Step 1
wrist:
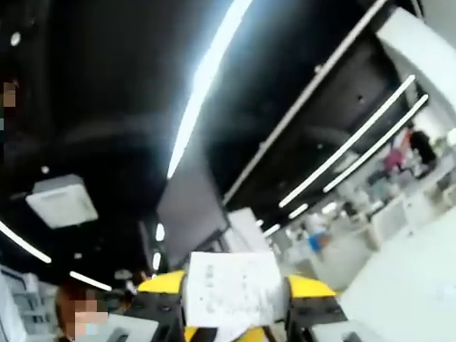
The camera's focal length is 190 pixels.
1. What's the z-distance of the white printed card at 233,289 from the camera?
About 0.11 meters.
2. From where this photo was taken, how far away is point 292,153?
Somewhere near 3.94 meters.
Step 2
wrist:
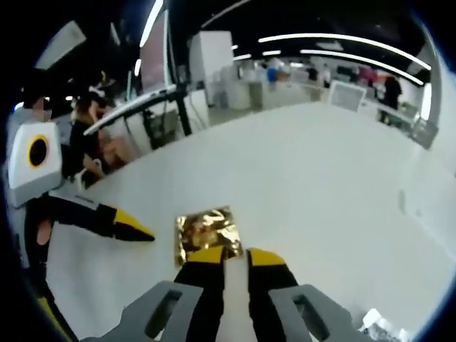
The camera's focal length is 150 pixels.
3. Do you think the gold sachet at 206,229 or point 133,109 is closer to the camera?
The gold sachet at 206,229 is closest.
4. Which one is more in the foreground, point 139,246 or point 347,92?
Point 139,246, by the look of it.
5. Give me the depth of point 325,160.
About 0.22 meters.
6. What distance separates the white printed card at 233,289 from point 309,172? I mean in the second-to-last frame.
I'd say 5.28 meters.
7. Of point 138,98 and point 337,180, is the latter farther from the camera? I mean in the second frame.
no
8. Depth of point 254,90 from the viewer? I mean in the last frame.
Close to 2.63 meters.
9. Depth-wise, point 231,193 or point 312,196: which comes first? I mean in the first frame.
Point 231,193, I think.
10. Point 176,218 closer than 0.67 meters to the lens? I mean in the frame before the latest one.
no
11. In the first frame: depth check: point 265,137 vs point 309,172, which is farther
It's point 309,172.
